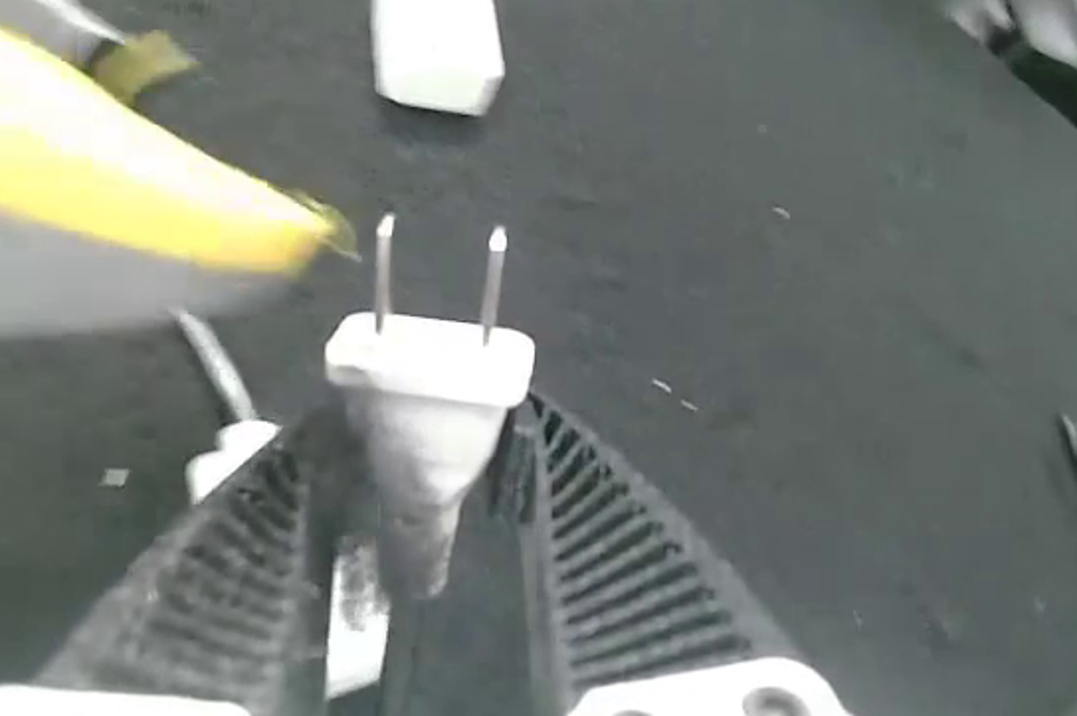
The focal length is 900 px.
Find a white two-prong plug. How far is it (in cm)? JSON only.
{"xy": [432, 384], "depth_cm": 10.6}
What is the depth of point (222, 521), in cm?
9.7
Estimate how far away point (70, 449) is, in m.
0.185
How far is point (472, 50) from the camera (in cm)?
25.0
